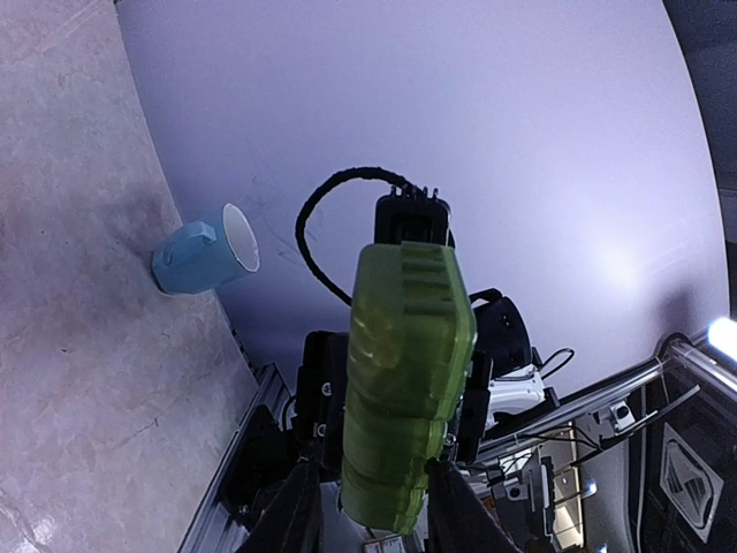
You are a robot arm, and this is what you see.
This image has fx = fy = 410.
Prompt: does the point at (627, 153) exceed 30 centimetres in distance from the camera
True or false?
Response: True.

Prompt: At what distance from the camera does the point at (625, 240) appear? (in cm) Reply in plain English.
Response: Maybe 62.0 centimetres.

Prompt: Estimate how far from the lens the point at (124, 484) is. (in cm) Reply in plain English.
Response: 26.2 centimetres or so.

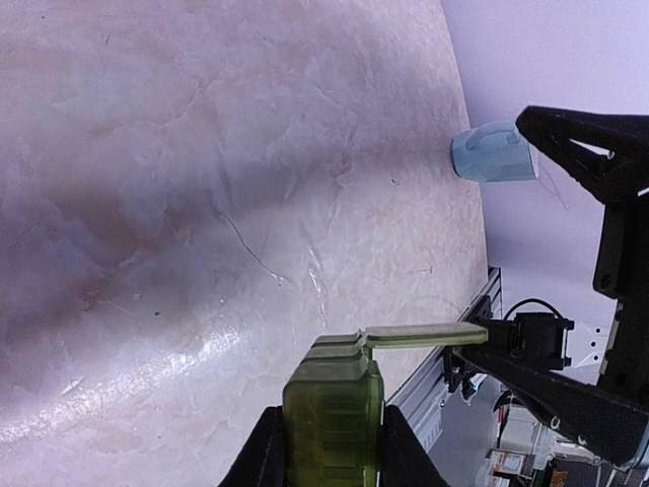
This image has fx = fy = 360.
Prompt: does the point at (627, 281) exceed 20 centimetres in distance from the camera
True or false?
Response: False.

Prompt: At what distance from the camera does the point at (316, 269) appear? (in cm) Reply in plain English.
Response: Maybe 24.6 centimetres.

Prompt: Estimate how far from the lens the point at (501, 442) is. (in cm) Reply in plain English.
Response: 69.7 centimetres or so.

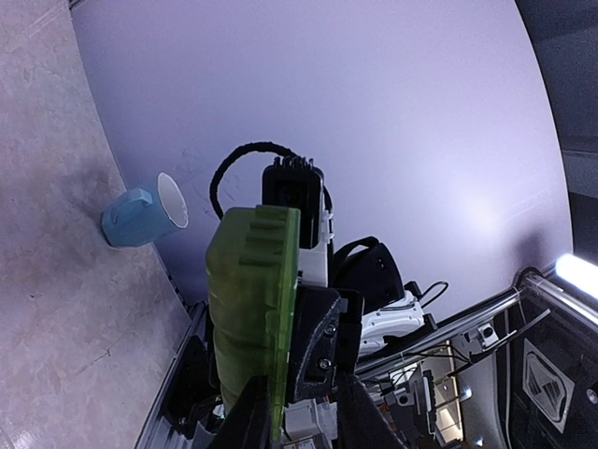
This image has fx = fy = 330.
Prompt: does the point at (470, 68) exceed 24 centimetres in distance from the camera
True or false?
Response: True.

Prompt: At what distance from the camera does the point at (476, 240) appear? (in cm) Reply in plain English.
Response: Maybe 67.0 centimetres.

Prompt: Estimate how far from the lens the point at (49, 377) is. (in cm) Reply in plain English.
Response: 22.1 centimetres or so.

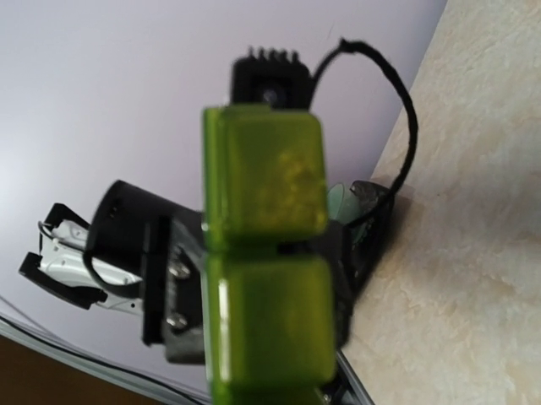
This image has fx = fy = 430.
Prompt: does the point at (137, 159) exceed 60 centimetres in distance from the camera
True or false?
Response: True.

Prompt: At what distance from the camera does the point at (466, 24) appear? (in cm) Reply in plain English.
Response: Maybe 64.1 centimetres.

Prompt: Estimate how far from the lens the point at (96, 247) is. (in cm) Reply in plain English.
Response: 26.0 centimetres or so.

